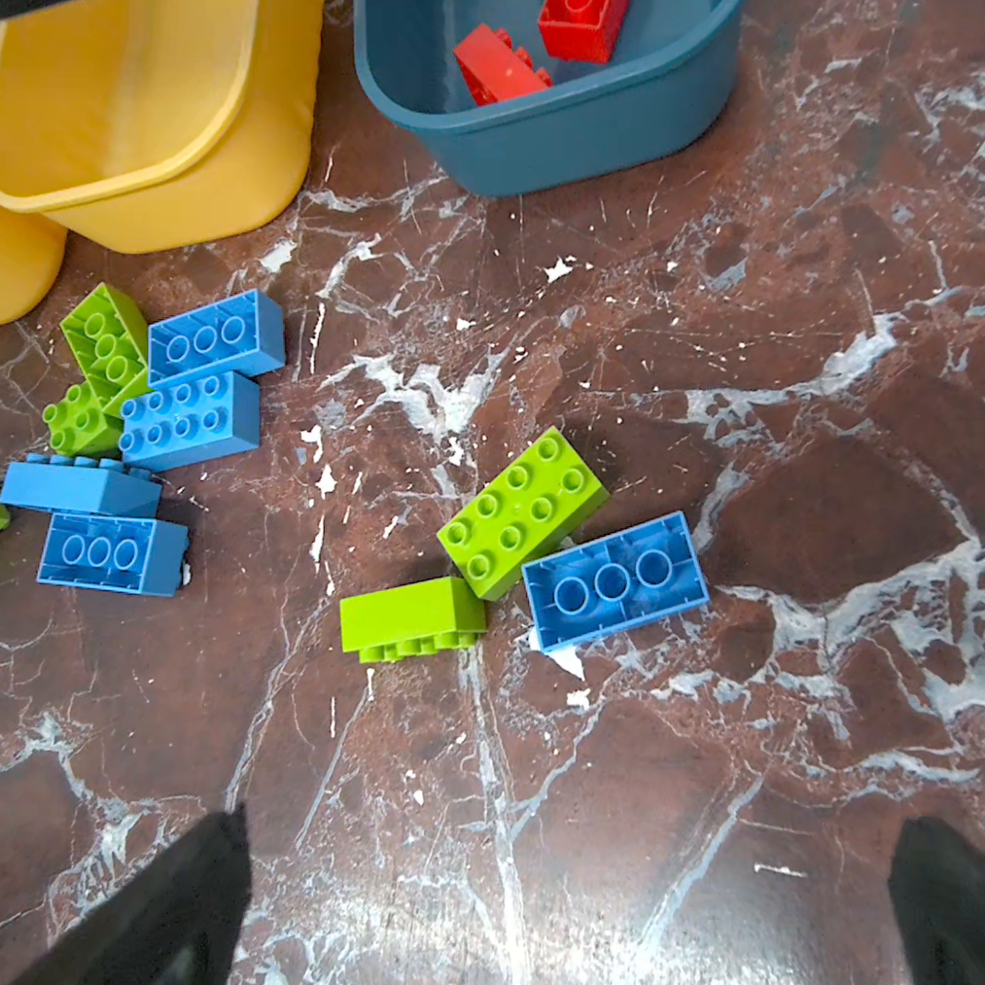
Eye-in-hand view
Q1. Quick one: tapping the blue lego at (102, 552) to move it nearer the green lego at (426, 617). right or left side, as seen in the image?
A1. left

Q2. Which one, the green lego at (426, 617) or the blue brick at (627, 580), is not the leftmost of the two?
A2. the blue brick

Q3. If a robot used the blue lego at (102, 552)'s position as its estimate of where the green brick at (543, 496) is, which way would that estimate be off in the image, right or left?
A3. left

